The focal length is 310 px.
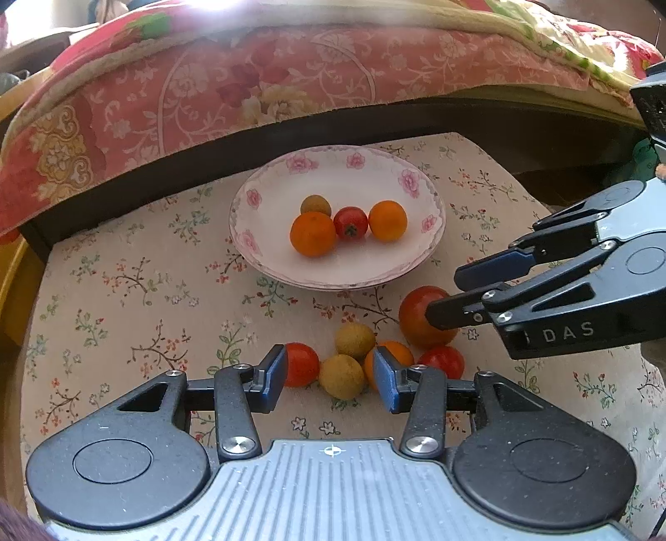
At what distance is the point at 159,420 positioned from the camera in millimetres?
65

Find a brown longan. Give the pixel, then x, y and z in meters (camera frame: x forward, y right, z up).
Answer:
(316,204), at (0.257, -0.014, 0.065)

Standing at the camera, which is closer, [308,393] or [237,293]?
[308,393]

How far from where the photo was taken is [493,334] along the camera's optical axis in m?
0.21

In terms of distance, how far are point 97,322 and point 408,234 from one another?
287 mm

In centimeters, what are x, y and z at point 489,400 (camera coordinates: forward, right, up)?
(7.7, 4.5, -3.4)

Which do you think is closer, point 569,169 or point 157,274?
point 157,274

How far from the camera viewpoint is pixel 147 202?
1.021ft

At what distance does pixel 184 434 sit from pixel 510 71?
21.49 inches

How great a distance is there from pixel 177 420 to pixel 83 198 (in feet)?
1.13

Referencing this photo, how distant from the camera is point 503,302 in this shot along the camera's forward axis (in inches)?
4.76

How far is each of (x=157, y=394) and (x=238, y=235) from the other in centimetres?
16.6

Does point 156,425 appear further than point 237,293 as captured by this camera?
No

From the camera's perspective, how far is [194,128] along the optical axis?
0.28 meters

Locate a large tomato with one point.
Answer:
[416,316]

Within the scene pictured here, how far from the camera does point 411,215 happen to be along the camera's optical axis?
0.27 metres

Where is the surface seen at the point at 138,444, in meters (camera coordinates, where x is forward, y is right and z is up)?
(0.054, -0.045, -0.038)

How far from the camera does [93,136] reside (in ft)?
0.78

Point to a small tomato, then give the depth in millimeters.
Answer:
(351, 222), 243 millimeters

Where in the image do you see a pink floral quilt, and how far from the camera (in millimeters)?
(249, 83), 273 millimeters

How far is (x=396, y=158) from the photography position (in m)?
0.29
